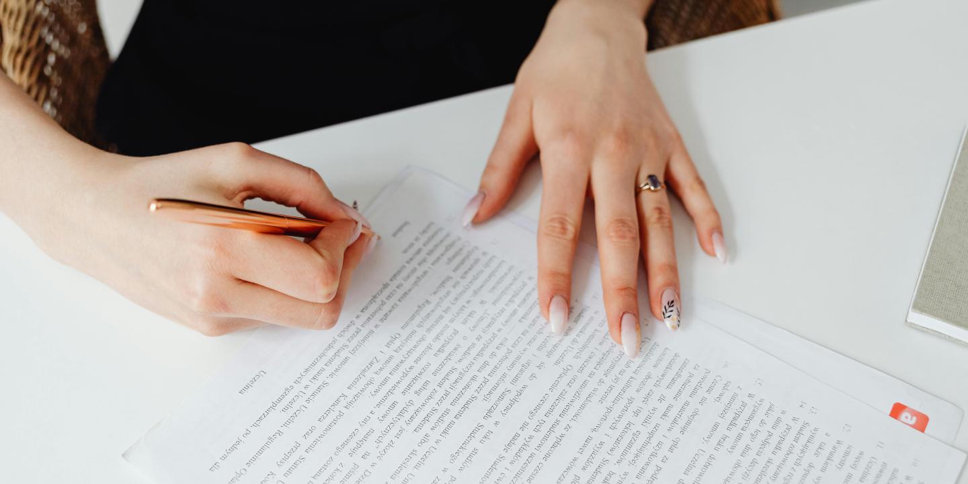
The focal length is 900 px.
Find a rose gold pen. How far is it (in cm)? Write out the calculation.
Position in the image: (239, 218)
Edges: (148, 206), (373, 235)
Span in pixels = √((373 − 148)² + (235 − 206)²) = 227 px
Real span ≈ 13.0 cm
Depth = focal length × real span / span in pixels = 900 × 13.0 / 227 = 51.5 cm
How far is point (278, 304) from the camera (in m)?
0.56
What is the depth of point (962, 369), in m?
0.56
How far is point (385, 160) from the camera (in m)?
0.70
